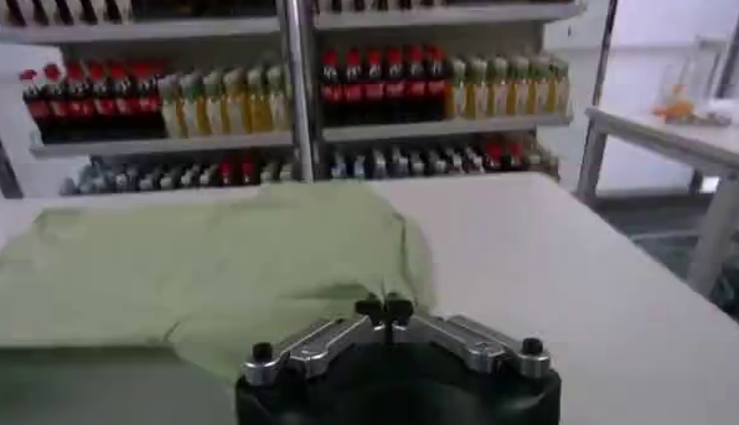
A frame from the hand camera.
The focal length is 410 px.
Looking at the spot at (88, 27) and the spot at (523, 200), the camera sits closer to the spot at (523, 200).
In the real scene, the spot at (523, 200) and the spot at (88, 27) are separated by 1.40 m, point to point.
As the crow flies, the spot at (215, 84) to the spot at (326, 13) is 0.44 m.
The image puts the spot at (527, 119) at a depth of 1.44 m.
